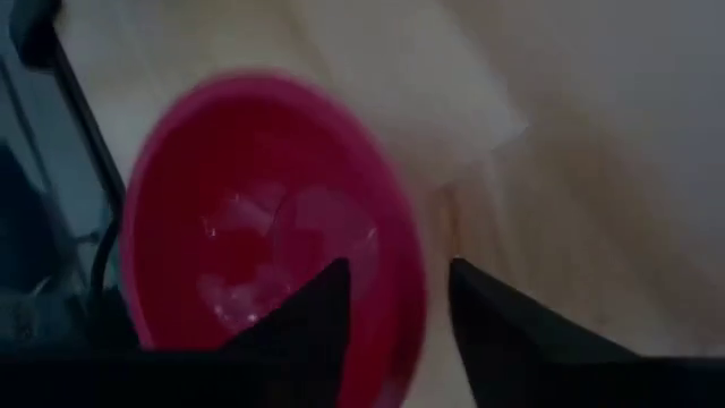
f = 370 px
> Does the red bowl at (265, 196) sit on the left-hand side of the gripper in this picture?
Yes
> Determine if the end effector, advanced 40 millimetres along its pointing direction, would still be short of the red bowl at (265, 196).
No
